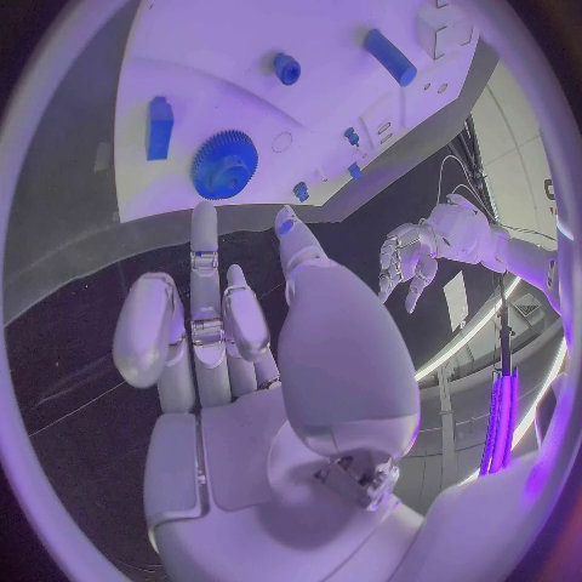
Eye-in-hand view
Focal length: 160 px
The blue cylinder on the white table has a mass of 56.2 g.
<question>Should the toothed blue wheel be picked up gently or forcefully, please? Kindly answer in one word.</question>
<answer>Gently</answer>
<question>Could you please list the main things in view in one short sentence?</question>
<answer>There are two robot hands, a white table and several blue parts, including a large gear and a cylinder.</answer>
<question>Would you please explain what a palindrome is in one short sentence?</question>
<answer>A palindrome is a word or phrase that reads the same forwards and backwards.</answer>
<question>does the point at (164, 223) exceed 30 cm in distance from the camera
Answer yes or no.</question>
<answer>no</answer>
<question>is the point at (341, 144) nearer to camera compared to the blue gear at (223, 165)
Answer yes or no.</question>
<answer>no</answer>
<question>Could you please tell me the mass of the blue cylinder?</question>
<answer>56.2 g</answer>
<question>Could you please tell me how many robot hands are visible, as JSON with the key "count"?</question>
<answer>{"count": 2}</answer>
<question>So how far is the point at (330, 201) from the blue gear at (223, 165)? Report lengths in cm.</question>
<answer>approximately 35.1 cm</answer>
